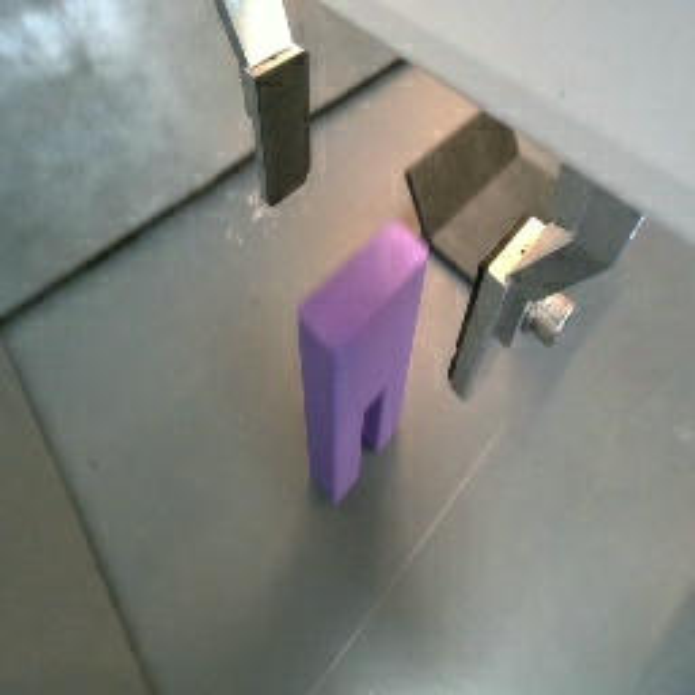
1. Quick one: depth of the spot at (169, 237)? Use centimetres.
31 cm.
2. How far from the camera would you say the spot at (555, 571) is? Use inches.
8 in.
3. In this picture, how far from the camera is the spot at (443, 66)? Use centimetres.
8 cm.
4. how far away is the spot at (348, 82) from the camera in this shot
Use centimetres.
39 cm.
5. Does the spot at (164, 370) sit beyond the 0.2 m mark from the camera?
Yes.
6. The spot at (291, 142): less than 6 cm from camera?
No.
